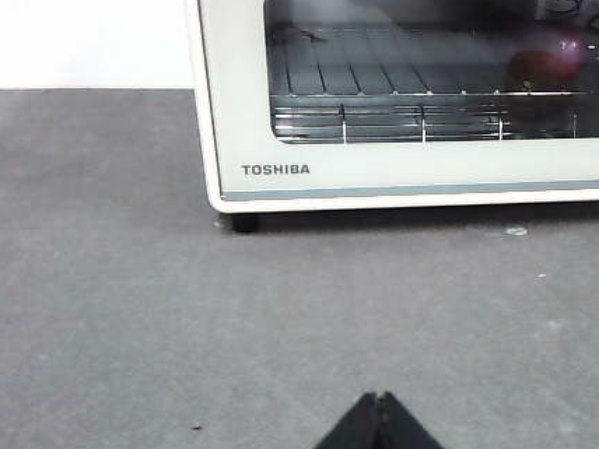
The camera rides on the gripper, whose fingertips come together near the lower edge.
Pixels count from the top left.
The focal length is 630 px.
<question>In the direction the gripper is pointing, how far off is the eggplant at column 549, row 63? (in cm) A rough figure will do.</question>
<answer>Roughly 30 cm.</answer>
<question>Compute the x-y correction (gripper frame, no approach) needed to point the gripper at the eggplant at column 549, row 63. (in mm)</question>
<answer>Right: 102 mm and up: 62 mm.</answer>
